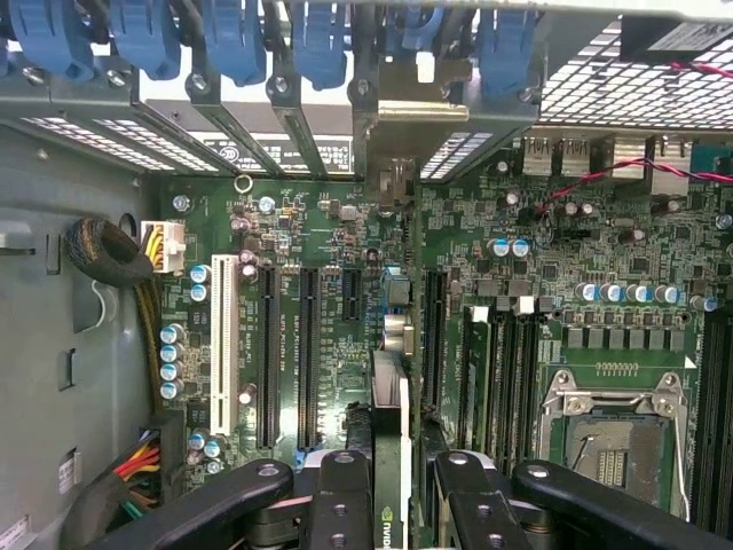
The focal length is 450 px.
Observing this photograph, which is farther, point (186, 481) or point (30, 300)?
point (186, 481)

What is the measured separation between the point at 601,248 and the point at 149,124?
20.6 centimetres

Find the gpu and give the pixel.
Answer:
(389, 402)

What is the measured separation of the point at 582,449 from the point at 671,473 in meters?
0.050

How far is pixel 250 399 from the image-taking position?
0.217 metres

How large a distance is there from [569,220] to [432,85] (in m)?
0.140

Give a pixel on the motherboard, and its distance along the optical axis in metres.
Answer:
(550, 251), 0.224 metres

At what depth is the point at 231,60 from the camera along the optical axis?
10.0 centimetres

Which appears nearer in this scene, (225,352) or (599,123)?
(599,123)

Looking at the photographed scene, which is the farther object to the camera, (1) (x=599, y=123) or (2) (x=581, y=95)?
(1) (x=599, y=123)

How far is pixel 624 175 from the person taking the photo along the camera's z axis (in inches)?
7.65

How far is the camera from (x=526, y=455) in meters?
0.228

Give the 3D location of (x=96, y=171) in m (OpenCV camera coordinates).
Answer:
(-0.107, -0.043, 0.178)

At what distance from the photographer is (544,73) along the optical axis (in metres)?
0.114

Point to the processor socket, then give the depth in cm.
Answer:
(607, 441), 22.9 cm

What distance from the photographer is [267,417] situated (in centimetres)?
22.5

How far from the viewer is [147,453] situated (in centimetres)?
19.7

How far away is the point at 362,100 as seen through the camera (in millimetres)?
114

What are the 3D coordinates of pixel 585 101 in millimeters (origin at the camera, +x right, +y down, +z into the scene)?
(78, -63, 157)

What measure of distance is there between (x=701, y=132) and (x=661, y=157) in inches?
0.66
